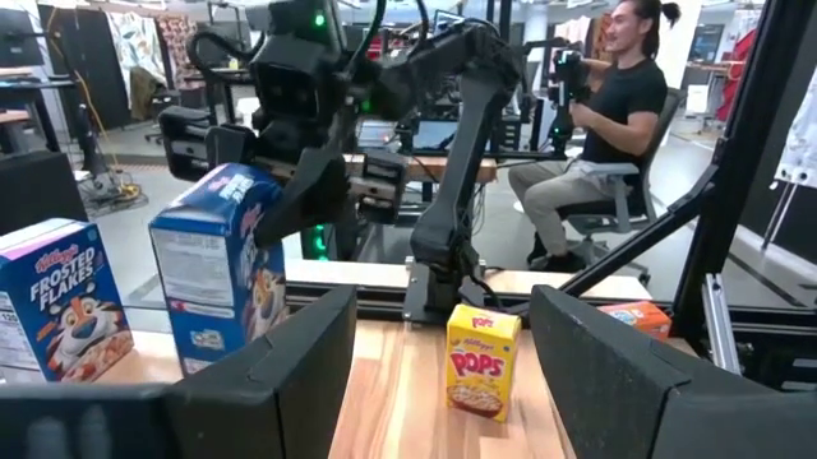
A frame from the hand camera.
Q: Which is the closer one to the gripper tips, the blue cereal box seen at (222, 274) or the orange box seen at (640, 314)?
A: blue cereal box
Q: Work out where to send the fingers, relative to themselves, to reach the yellow box seen at (483, 330). Give it in centimetres. Digits only. Positive means right and down and forward.
A: [6.6, 19.3, 28.3]
